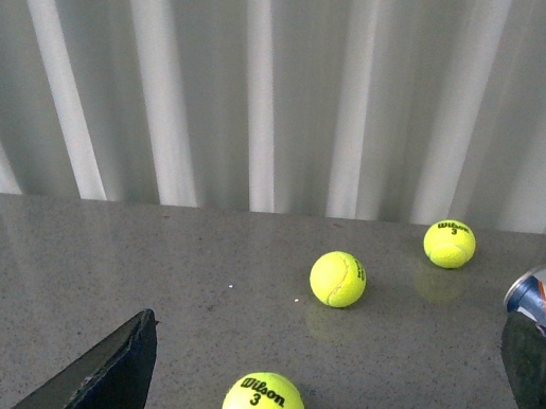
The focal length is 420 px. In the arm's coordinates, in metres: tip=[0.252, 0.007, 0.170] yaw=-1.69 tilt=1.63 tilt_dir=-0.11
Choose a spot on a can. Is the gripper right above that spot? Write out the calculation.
Can: at (545, 294)
Where the gripper would land: below the image
Offset right in the image ≈ 0.226 m
Offset up in the image ≈ 0.234 m
Image right, in the arm's axes = (cos(yaw), sin(yaw)) = (cos(-1.69), sin(-1.69)) = (-0.119, -0.993)
Image up, in the arm's axes = (-sin(yaw), cos(yaw)) = (0.993, -0.119)
Move = offset right × image right + offset up × image up = 0.226 × (-0.119, -0.993) + 0.234 × (0.993, -0.119) = (0.205, -0.252) m
Goal = tip + move = (0.252, 0.007) + (0.205, -0.252) = (0.457, -0.245) m
Length of the move = √(0.205² + (-0.252)²) = 0.325 m
Lined up (within 0.02 m)? 0.325 ≥ 0.02, so no
